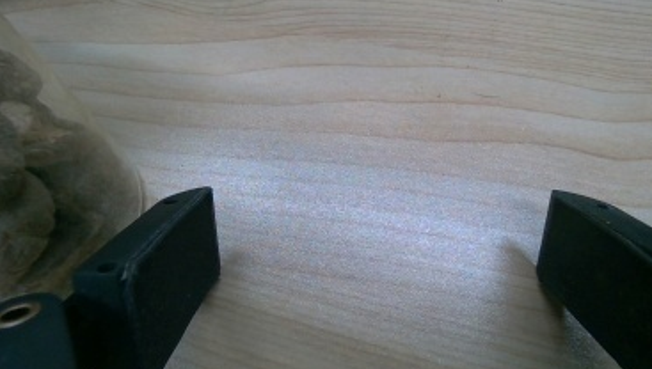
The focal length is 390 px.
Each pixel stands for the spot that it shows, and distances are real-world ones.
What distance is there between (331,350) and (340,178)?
0.154 ft

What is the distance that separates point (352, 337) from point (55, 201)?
0.07m

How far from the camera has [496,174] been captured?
0.368 ft

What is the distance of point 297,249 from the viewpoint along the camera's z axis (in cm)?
10.5

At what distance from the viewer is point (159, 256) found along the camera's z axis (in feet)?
0.21

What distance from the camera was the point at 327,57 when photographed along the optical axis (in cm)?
13.7

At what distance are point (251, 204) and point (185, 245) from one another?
3.8cm

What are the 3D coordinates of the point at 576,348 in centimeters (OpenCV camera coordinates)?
(6.0, 4.0, 9.0)

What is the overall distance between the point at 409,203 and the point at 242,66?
0.07 m

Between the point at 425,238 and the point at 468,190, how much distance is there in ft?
0.07

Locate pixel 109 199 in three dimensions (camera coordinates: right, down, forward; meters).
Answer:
(-0.054, 0.004, 0.099)

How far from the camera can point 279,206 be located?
0.11 meters

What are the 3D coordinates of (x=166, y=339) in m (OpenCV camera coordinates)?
(-0.027, 0.027, 0.068)

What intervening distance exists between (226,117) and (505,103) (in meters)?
0.09

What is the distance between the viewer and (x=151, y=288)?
0.209ft

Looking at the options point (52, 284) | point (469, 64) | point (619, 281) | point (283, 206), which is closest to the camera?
point (619, 281)

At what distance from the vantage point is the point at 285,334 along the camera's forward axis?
0.311 feet

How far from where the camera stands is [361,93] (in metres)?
0.13

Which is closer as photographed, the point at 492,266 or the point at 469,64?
the point at 492,266

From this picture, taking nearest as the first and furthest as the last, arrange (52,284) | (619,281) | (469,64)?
(619,281)
(52,284)
(469,64)

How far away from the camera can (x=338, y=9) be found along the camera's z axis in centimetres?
14.8

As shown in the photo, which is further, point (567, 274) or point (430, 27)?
point (430, 27)

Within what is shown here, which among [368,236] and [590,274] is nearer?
[590,274]
